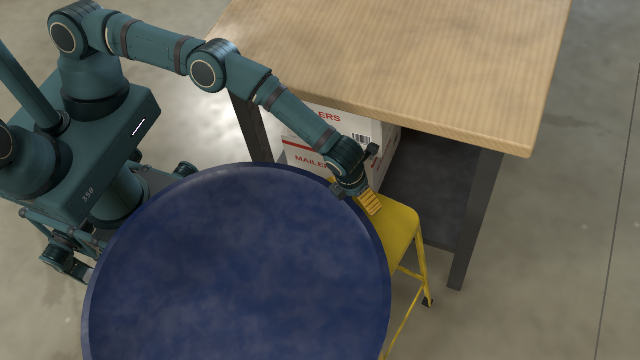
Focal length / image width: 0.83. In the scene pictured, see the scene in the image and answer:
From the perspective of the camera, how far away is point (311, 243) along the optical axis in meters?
1.253

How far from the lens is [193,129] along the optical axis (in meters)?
2.392

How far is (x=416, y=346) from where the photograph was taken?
1.775m

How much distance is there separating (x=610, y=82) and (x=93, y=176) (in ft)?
6.931

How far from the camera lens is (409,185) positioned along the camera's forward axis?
176.9 centimetres

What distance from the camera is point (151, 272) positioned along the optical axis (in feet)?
4.112

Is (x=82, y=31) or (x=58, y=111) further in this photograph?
(x=58, y=111)

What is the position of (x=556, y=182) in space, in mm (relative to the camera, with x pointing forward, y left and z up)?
(2064, -912, -10)

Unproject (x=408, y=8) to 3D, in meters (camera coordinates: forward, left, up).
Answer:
(1.324, -0.219, 0.424)

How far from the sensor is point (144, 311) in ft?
3.943

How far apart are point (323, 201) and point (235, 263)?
0.259 m

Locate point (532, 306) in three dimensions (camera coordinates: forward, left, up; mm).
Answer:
(1811, -719, -428)

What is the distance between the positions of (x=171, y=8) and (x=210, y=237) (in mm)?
1987

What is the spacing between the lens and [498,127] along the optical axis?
109.8cm

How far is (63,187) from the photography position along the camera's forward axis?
1212 millimetres

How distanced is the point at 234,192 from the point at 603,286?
1.315m

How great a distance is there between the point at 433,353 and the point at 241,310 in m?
0.844

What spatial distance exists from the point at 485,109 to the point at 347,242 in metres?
0.426

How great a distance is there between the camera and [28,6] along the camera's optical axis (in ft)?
9.886

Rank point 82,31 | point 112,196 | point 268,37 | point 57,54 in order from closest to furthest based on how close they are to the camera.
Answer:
1. point 82,31
2. point 268,37
3. point 112,196
4. point 57,54

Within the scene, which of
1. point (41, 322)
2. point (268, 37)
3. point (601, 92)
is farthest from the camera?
point (601, 92)

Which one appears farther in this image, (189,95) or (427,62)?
(189,95)

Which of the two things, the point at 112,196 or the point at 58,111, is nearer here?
the point at 58,111
